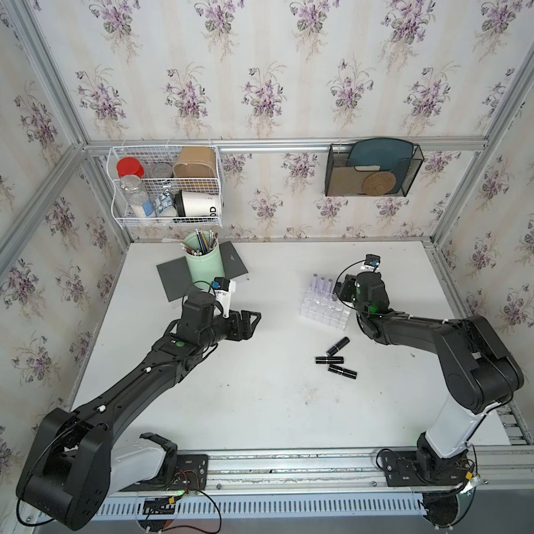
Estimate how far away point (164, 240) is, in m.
1.238
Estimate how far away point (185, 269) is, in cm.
100.1
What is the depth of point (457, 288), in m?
1.153
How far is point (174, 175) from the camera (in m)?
0.933
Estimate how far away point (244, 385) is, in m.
0.883
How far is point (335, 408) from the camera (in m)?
0.849
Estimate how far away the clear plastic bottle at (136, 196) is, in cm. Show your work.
Endpoints: (126, 175), (145, 217)
Physical size ≈ 12.4 cm
Size in the image = sqrt((145 - 126)^2 + (217 - 175)^2) = 46 px
Focal length ≈ 330 px
Distance = focal length * physical size / size in the image = 330 * 12.4 / 46 = 89.0 cm
